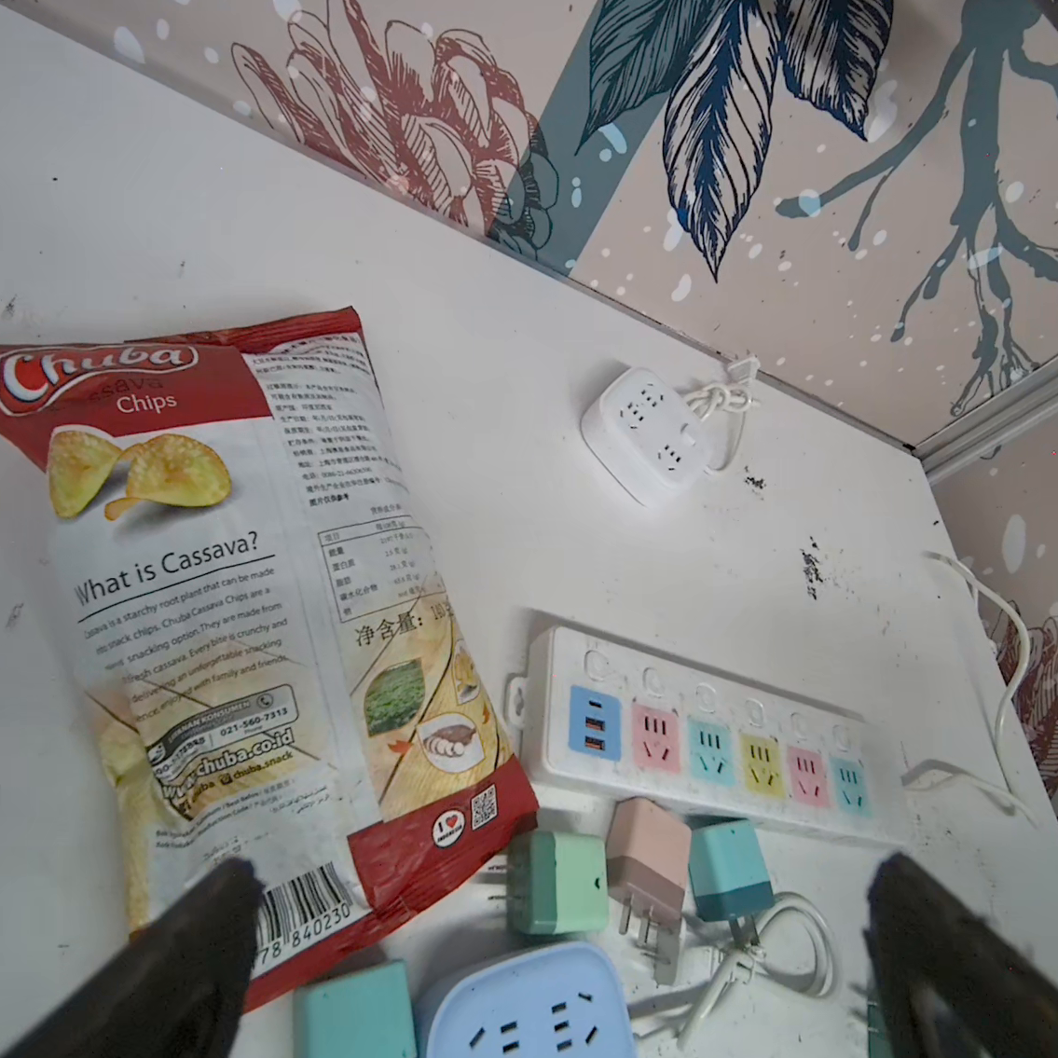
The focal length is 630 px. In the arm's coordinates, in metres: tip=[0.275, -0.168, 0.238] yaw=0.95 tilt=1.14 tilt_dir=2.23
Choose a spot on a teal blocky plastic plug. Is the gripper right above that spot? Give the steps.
Teal blocky plastic plug: pixel (350, 1016)
Going straight down, the gripper lands at: (257, 952)
Gap right in the image ≈ 0.033 m
Gap up in the image ≈ -0.020 m
Image right, in the arm's axes = (cos(yaw), sin(yaw)) = (cos(0.95), sin(0.95)) = (0.582, 0.813)
Image up, in the arm's axes = (-sin(yaw), cos(yaw)) = (-0.813, 0.582)
Move = gap right * image right + gap up * image up = 0.033 * (0.582, 0.813) + (-0.020) * (-0.813, 0.582) = (0.035, 0.015) m
New position = tip + move = (0.275, -0.168) + (0.035, 0.015) = (0.310, -0.153) m
Distance to move = sqrt(0.035^2 + 0.015^2) = 0.038 m
Lined up (within 0.02 m)? 0.038 >= 0.02, so no
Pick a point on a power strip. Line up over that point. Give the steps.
Power strip: pixel (641, 724)
Going straight down, the gripper lands at: (257, 952)
Gap right in the image ≈ 0.176 m
Gap up in the image ≈ 0.104 m
Image right, in the arm's axes = (cos(yaw), sin(yaw)) = (cos(0.95), sin(0.95)) = (0.582, 0.813)
Image up, in the arm's axes = (-sin(yaw), cos(yaw)) = (-0.813, 0.582)
Move = gap right * image right + gap up * image up = 0.176 * (0.582, 0.813) + 0.104 * (-0.813, 0.582) = (0.018, 0.204) m
New position = tip + move = (0.275, -0.168) + (0.018, 0.204) = (0.293, 0.036) m
Distance to move = sqrt(0.018^2 + 0.204^2) = 0.205 m
Lined up already (within 0.02 m)? 0.205 >= 0.02, so no
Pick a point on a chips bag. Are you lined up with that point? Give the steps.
Chips bag: pixel (287, 701)
Going straight down, the gripper lands at: (257, 952)
Gap right in the image ≈ -0.015 m, after correcting for the viewing angle (in raw pixels, the point is right of the landing spot)
Gap up in the image ≈ 0.084 m
Image right, in the arm's axes = (cos(yaw), sin(yaw)) = (cos(0.95), sin(0.95)) = (0.582, 0.813)
Image up, in the arm's axes = (-sin(yaw), cos(yaw)) = (-0.813, 0.582)
Move = gap right * image right + gap up * image up = -0.015 * (0.582, 0.813) + 0.084 * (-0.813, 0.582) = (-0.077, 0.037) m
New position = tip + move = (0.275, -0.168) + (-0.077, 0.037) = (0.198, -0.131) m
Distance to move = sqrt((-0.077)^2 + 0.037^2) = 0.085 m
Lined up (within 0.02 m)? 0.085 >= 0.02, so no
